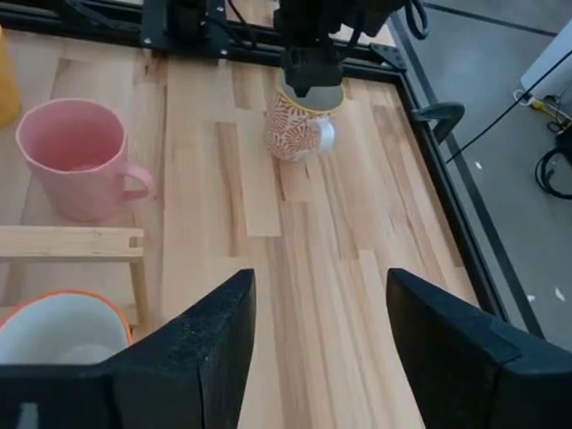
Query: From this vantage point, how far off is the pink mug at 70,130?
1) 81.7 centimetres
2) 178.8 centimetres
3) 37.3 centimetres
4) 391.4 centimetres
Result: 3)
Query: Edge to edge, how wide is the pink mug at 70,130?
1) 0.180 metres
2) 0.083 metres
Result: 2)
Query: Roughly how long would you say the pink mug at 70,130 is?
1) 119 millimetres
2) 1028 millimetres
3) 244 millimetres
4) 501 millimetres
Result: 1)
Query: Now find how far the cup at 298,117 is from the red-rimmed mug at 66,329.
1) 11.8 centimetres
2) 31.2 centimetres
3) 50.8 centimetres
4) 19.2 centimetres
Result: 2)
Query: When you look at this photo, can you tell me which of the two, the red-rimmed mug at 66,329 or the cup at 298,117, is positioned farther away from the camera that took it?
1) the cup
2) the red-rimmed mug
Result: 1)
